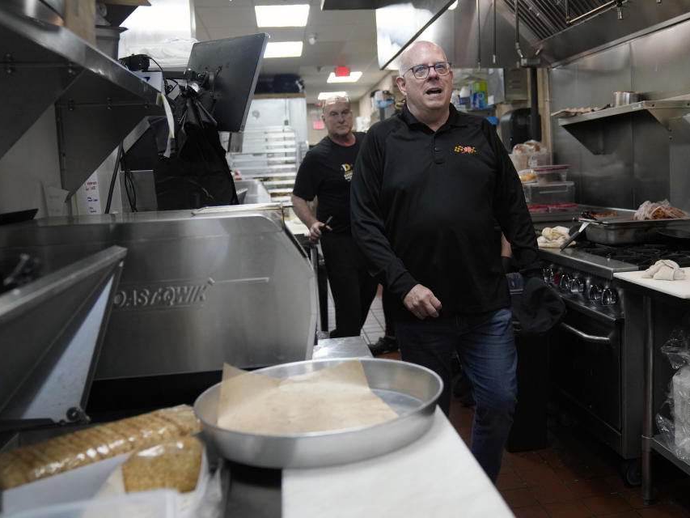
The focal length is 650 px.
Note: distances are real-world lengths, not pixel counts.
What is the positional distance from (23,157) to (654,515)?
102 inches

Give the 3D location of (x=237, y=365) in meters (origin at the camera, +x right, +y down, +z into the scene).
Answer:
(-0.22, 0.22, 1.33)

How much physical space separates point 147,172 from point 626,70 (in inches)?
120

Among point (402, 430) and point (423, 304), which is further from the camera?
point (423, 304)

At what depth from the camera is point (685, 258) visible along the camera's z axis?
2.80m

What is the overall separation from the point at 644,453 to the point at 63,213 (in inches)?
95.3

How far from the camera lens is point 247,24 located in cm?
762

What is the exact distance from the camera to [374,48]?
30.8ft

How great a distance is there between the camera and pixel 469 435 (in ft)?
11.2

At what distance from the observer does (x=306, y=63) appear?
1045 centimetres

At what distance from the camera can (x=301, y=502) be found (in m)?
0.92

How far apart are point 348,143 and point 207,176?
178 centimetres

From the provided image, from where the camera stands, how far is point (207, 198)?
2.51 meters

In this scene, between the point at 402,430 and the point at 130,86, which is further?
the point at 130,86

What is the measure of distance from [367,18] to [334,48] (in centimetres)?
175

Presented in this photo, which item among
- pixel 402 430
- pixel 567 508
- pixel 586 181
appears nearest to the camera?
pixel 402 430

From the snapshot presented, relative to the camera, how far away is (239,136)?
4.11 m

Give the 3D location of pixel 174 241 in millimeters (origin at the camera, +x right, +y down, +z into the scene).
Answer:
(-332, -34, 1255)

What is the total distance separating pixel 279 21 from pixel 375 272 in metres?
5.94

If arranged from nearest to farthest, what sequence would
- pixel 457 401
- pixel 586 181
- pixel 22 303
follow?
pixel 22 303 → pixel 457 401 → pixel 586 181

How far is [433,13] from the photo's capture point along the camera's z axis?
3144mm

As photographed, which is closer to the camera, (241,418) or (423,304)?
(241,418)

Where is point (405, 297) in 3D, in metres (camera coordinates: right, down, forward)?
(0.21, 0.13, 2.22)
